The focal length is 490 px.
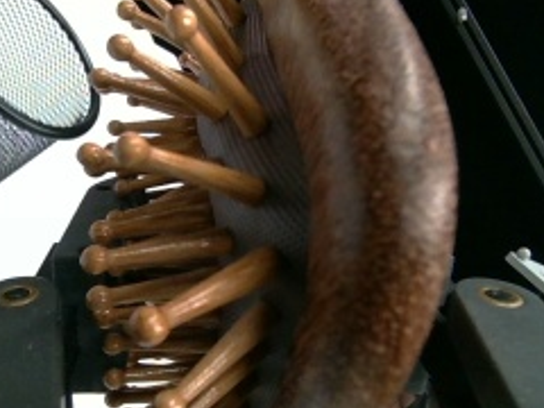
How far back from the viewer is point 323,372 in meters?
0.061

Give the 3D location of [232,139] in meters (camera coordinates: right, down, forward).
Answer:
(-0.007, -0.011, 0.083)

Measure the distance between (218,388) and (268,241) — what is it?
0.076 ft

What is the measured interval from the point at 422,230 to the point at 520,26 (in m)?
1.252

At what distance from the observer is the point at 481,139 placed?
1181 mm

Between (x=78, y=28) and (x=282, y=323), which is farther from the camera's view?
(x=78, y=28)

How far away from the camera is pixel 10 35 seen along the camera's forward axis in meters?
0.230

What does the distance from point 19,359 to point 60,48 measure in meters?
0.221

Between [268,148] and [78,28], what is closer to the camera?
[268,148]

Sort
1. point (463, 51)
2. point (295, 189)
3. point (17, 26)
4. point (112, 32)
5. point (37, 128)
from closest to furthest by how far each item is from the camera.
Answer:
point (295, 189) < point (37, 128) < point (17, 26) < point (112, 32) < point (463, 51)

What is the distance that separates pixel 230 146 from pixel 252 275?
24 mm

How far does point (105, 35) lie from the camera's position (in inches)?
19.92

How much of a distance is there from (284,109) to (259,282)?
2.6cm

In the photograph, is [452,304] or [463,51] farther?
[463,51]

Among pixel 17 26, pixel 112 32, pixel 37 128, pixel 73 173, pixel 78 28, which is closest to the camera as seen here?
pixel 37 128

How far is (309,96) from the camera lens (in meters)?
0.063

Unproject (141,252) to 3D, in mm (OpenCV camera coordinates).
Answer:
(-21, 8, 78)

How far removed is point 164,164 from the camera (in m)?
0.070

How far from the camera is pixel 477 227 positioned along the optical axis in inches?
46.11

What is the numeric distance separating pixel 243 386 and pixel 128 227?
0.033m

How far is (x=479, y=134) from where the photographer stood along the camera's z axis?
1183 mm

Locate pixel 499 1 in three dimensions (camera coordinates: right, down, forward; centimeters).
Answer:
(48.3, -43.6, 114.8)

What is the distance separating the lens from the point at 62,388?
0.056 m
